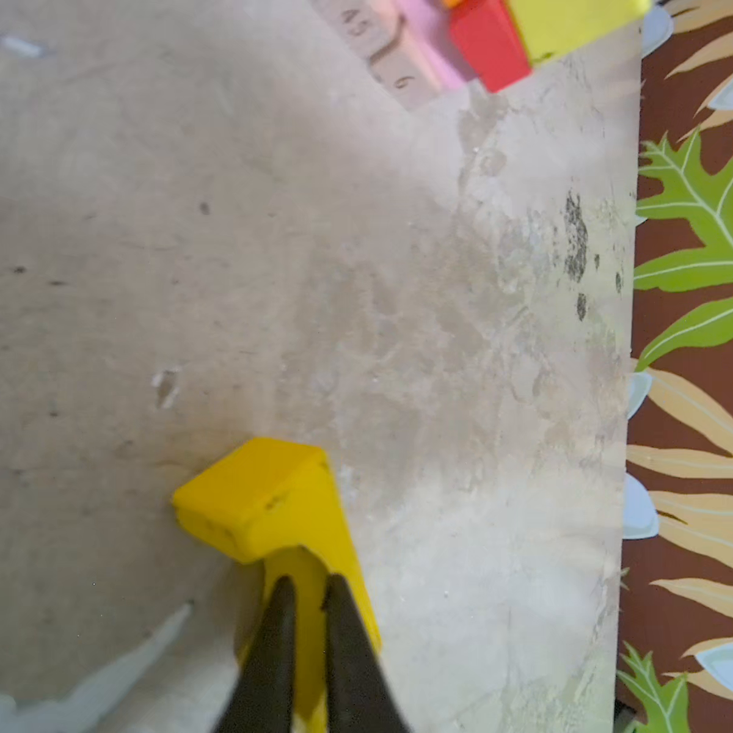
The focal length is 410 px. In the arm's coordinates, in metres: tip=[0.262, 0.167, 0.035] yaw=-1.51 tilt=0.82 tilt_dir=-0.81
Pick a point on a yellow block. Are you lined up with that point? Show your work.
Yellow block: at (260, 505)
Where the gripper would land if it went straight down: (305, 600)
Error right in the picture ≈ -0.013 m
Error up in the picture ≈ 0.023 m
Picture right, in the arm's axes = (cos(yaw), sin(yaw)) = (cos(-1.51), sin(-1.51)) = (0.061, -0.998)
Picture up, in the arm's axes = (-sin(yaw), cos(yaw)) = (0.998, 0.061)
Move = error right · picture right + error up · picture up = -0.013 · (0.061, -0.998) + 0.023 · (0.998, 0.061) = (0.022, 0.014) m
Target = tip + move = (0.262, 0.167) + (0.022, 0.014) = (0.284, 0.181) m
Length of the move = √(0.022² + 0.014²) = 0.026 m
Lined up (within 0.02 m)? 0.026 ≥ 0.02, so no
